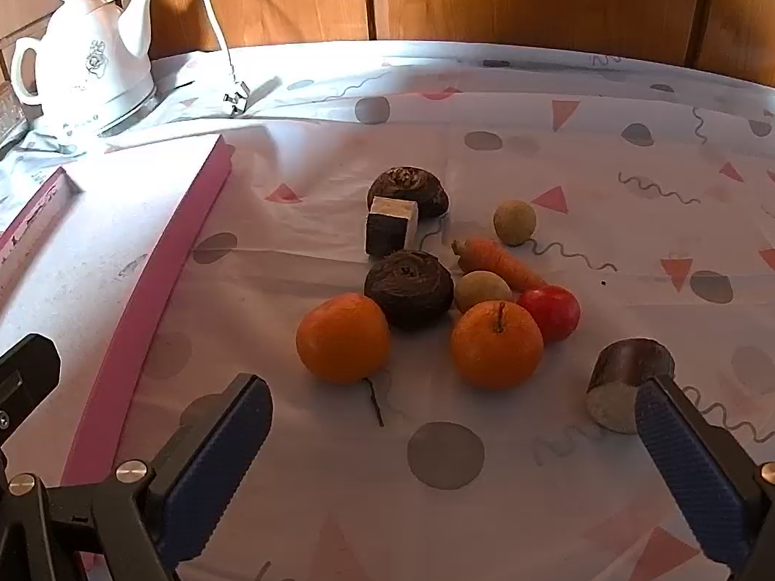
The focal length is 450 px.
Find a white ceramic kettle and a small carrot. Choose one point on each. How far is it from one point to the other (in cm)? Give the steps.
White ceramic kettle: at (93, 75), depth ≈ 35.1 cm
Small carrot: at (475, 252), depth ≈ 24.1 cm
Gap across the image ≈ 44.5 cm
Depth gap = 35.1 − 24.1 = 11.0 cm
Straight-line distance = √(gap across the image² + depth gap²) = √(44.5² + 11.0²) = 45.8 cm
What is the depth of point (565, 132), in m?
0.37
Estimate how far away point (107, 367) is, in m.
0.15
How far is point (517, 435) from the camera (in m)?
0.17
